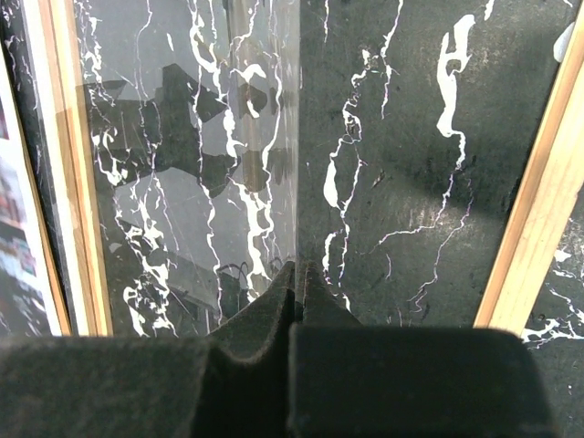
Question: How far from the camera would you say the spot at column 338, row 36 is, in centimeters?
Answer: 19.6 cm

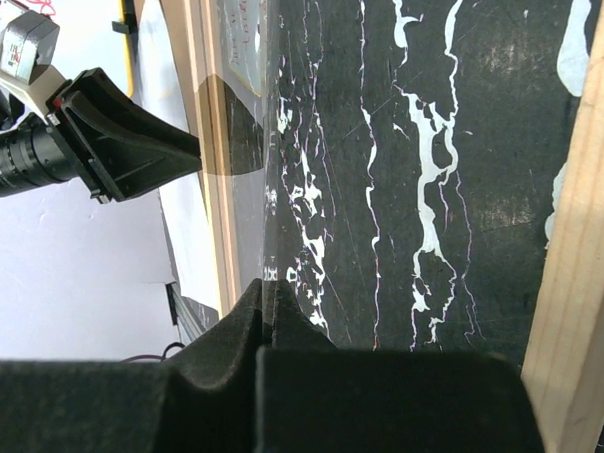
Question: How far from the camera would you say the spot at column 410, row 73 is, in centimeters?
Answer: 16.7 cm

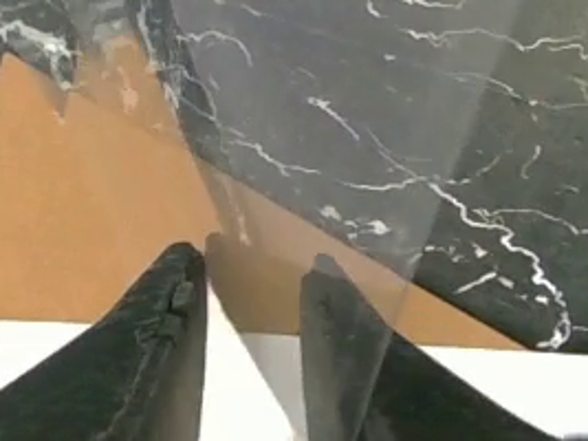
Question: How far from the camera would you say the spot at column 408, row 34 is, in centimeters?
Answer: 37.1 cm

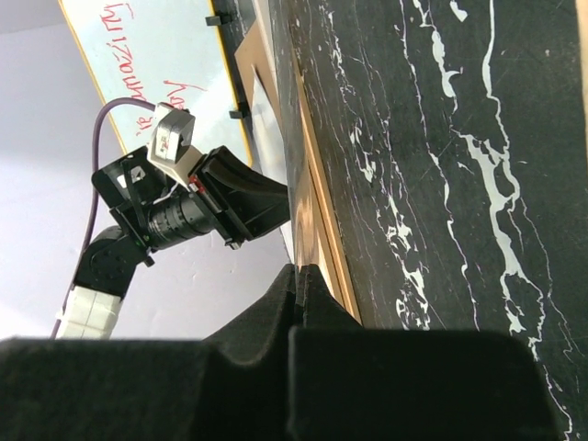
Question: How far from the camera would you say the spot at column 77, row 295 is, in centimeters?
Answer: 45.5 cm

